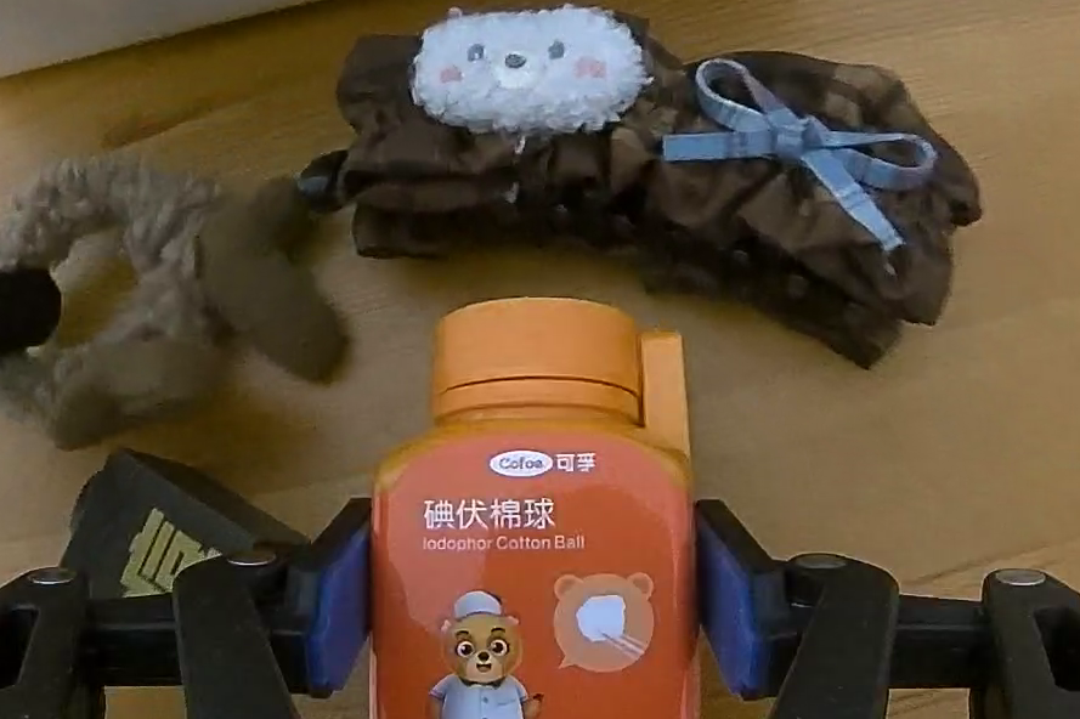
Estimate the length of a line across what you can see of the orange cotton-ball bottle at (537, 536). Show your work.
True span ≈ 4.0 cm
Edge pixels: (371, 536), (695, 536)
Apparent span = 695 − 371 = 324 px
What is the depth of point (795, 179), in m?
0.150
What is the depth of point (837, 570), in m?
0.083
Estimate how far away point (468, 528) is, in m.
0.099
